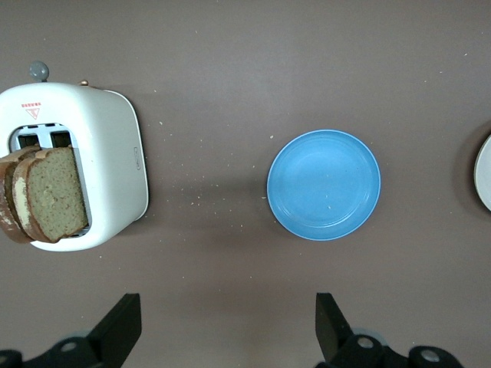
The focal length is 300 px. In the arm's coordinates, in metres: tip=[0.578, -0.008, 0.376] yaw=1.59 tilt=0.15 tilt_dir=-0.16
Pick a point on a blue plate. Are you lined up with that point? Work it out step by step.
Blue plate: at (324, 175)
Where the gripper would land: (247, 172)
Gap right in the picture ≈ 0.138 m
Gap up in the picture ≈ -0.007 m
Picture right, in the arm's axes = (cos(yaw), sin(yaw)) = (cos(1.59), sin(1.59)) = (-0.019, 1.000)
Picture up, in the arm's axes = (-sin(yaw), cos(yaw)) = (-1.000, -0.019)
Move = gap right · picture right + gap up · picture up = 0.138 · (-0.019, 1.000) + (-0.007) · (-1.000, -0.019) = (0.004, 0.138) m
Goal = tip + move = (0.578, -0.008) + (0.004, 0.138) = (0.582, 0.130) m
Length of the move = √(0.004² + 0.138²) = 0.138 m
Lined up (within 0.02 m)? 0.138 ≥ 0.02, so no
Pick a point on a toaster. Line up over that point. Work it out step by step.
Toaster: at (48, 114)
Where the gripper would land: (247, 172)
Gap right in the picture ≈ -0.240 m
Gap up in the picture ≈ 0.107 m
Picture right, in the arm's axes = (cos(yaw), sin(yaw)) = (cos(1.59), sin(1.59)) = (-0.019, 1.000)
Picture up, in the arm's axes = (-sin(yaw), cos(yaw)) = (-1.000, -0.019)
Move = gap right · picture right + gap up · picture up = -0.240 · (-0.019, 1.000) + 0.107 · (-1.000, -0.019) = (-0.102, -0.242) m
Goal = tip + move = (0.578, -0.008) + (-0.102, -0.242) = (0.476, -0.250) m
Length of the move = √((-0.102)² + (-0.242)²) = 0.263 m
Lined up before the move (within 0.02 m)? 0.263 ≥ 0.02, so no
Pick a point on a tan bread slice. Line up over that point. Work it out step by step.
Tan bread slice: at (48, 199)
Where the gripper would land: (247, 172)
Gap right in the picture ≈ -0.224 m
Gap up in the picture ≈ 0.011 m (measured parallel to the ground, though from here the point appears below the landing spot)
Picture right, in the arm's axes = (cos(yaw), sin(yaw)) = (cos(1.59), sin(1.59)) = (-0.019, 1.000)
Picture up, in the arm's axes = (-sin(yaw), cos(yaw)) = (-1.000, -0.019)
Move = gap right · picture right + gap up · picture up = -0.224 · (-0.019, 1.000) + 0.011 · (-1.000, -0.019) = (-0.007, -0.224) m
Goal = tip + move = (0.578, -0.008) + (-0.007, -0.224) = (0.571, -0.232) m
Length of the move = √((-0.007)² + (-0.224)²) = 0.224 m
Lined up before the move (within 0.02 m)? 0.224 ≥ 0.02, so no
